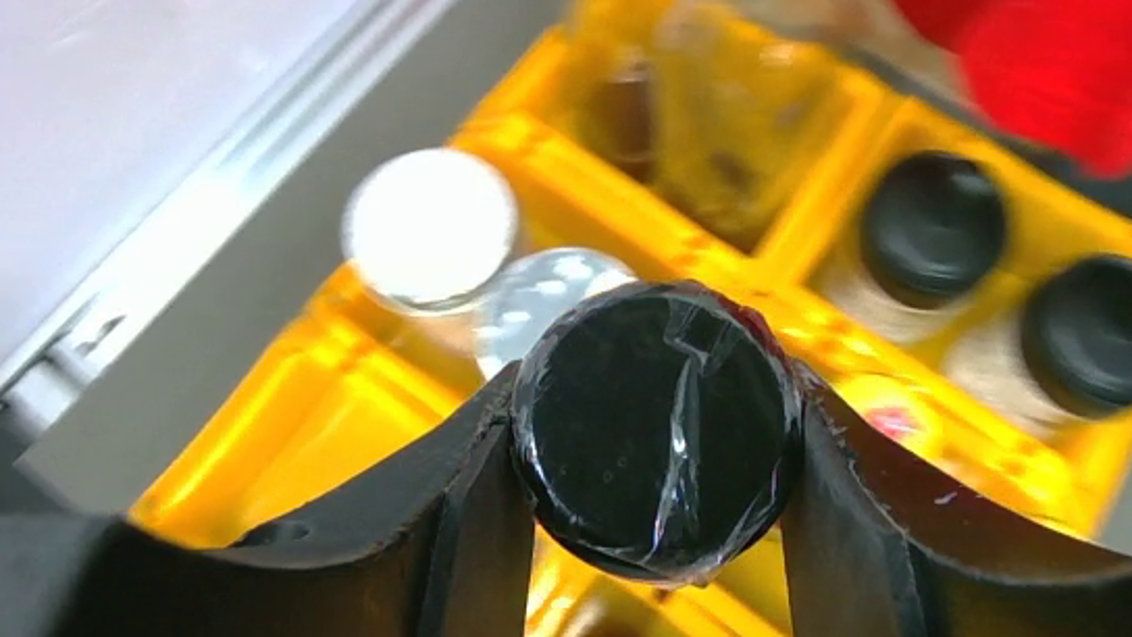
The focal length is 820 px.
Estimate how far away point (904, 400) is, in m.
0.22
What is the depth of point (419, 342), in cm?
41.5
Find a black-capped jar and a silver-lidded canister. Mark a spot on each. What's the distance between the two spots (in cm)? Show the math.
Black-capped jar: pixel (654, 431), depth: about 11.0 cm
Silver-lidded canister: pixel (429, 225), depth: about 27.7 cm
Offset in the image plane: about 8.5 cm
Depth offset = 27.7 - 11.0 = 16.7 cm
Total distance = sqrt(offset in the image plane^2 + depth offset^2) = sqrt(8.5^2 + 16.7^2) = 18.7 cm
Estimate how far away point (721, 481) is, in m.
0.11
